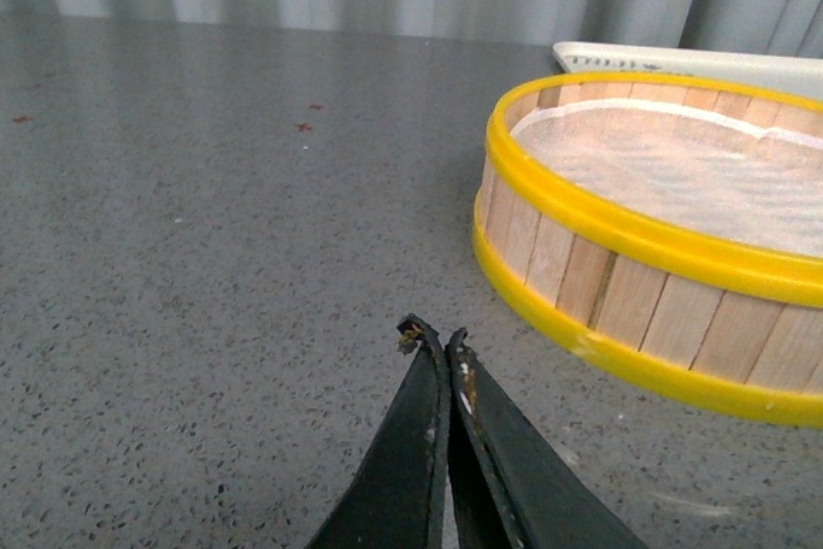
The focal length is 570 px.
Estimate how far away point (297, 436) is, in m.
0.190
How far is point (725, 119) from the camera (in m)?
0.351
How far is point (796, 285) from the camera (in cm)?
17.5
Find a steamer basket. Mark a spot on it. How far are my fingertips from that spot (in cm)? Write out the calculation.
Where the fingertips would meet: pixel (432, 362), depth ~ 10.2 cm
Steamer basket: pixel (715, 322), depth ~ 19.2 cm
Ahead = object depth - fingertip depth = 19.2 - 10.2 = 9.0 cm
Right of the fingertips ~ 10.5 cm
Down from the fingertips ~ 0.6 cm
Distance = sqrt(ahead**2 + right**2 + down**2) = sqrt(9.0**2 + 10.5**2 + 0.6**2) = 13.8 cm
